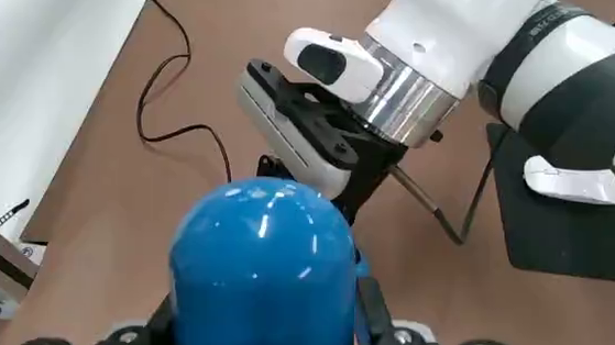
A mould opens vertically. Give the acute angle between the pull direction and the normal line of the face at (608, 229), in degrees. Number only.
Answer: 2
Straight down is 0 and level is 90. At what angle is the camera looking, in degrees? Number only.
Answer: 34
